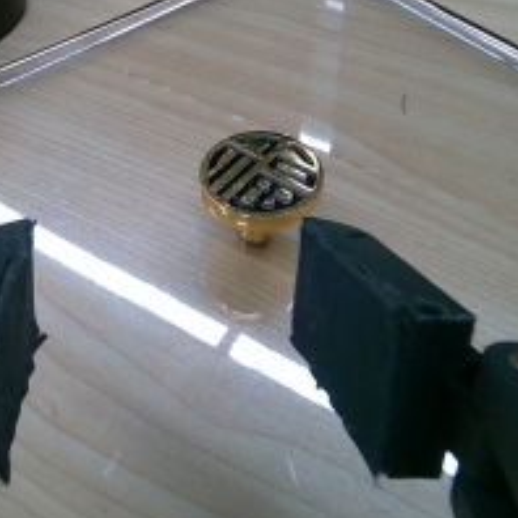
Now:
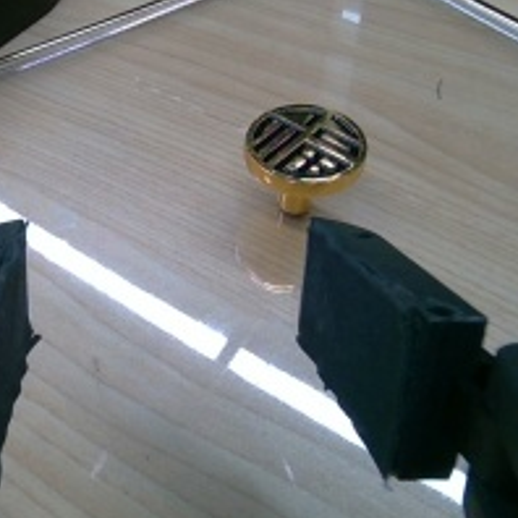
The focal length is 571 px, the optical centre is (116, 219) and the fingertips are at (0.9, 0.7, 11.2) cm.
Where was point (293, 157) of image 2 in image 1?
[248, 189]
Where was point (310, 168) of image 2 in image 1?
[264, 201]
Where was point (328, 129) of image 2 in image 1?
[284, 157]
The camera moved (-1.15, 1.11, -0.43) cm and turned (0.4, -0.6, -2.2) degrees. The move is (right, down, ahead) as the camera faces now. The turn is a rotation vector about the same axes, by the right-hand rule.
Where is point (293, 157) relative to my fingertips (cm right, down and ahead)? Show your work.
In image 1: (248, 189)
Lens distortion: small
With the camera's turn undone = (248, 189) rotated by (-0.4, 0.6, 2.2) degrees = (255, 198)
Shift in y = 198 - 157 = 41 px
Pixels from centre = 198 - 219 = -21 px
Depth = (focal length * move down - pixels from centre * move ahead) / shift = (571 * 1.11 - (-21) * (-0.43)) / 41 = (633.81 - 9.03) / 41 = 624.78 / 41 = 15.2 cm
Right of the camera = (x - centre x) * depth / focal length = (293 - 116) * 15.2 / 571 = 4.7 cm
Down from the camera = (y - centre y) * depth / focal length = (157 - 219) * 15.2 / 571 = -1.7 cm
From the fingertips = (right, down, depth) - fingertips = (4.7, -1.7, 15.2) - (0.9, 0.7, 11.2) = (3.8, -2.4, 4.0) cm
Would closing now pinch that exact spot? no
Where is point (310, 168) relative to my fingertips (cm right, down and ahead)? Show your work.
In image 1: (264, 201)
Lens distortion: small
With the camera's turn undone = (264, 201) rotated by (-0.4, 0.6, 2.2) degrees = (271, 211)
Shift in y = 211 - 168 = 43 px
Pixels from centre = 211 - 219 = -8 px
Depth = (focal length * move down - pixels from centre * move ahead) / shift = (571 * 1.11 - (-8) * (-0.43)) / 43 = (633.81 - 3.44) / 43 = 630.37 / 43 = 14.7 cm
Right of the camera = (x - centre x) * depth / focal length = (310 - 116) * 14.7 / 571 = 5.0 cm
Down from the camera = (y - centre y) * depth / focal length = (168 - 219) * 14.7 / 571 = -1.3 cm
From the fingertips = (right, down, depth) - fingertips = (5.0, -1.3, 14.7) - (0.9, 0.7, 11.2) = (4.1, -2.0, 3.5) cm
Would closing now pinch that exact spot? no
